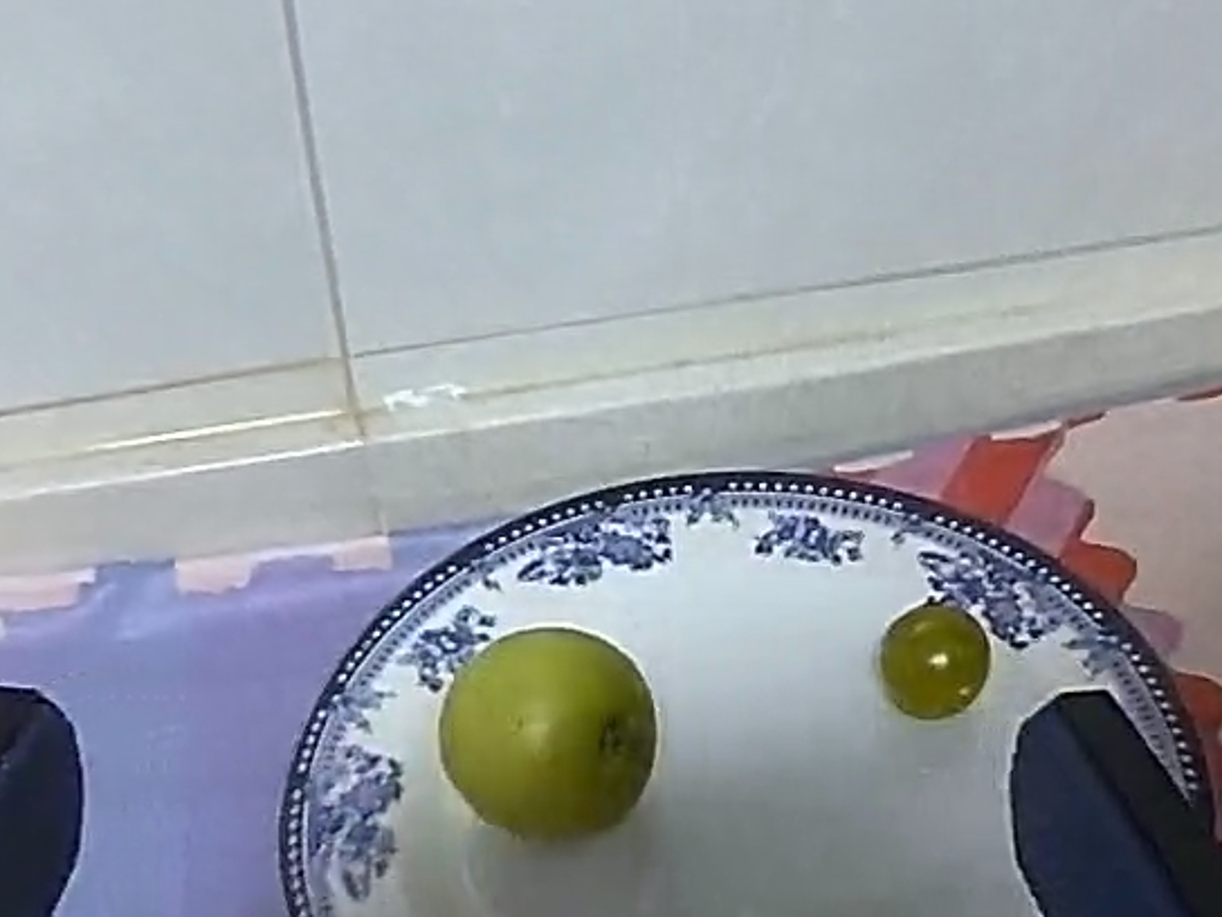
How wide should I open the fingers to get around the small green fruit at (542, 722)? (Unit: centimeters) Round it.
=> ~5cm
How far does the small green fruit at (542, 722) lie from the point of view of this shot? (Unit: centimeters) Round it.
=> ~29cm
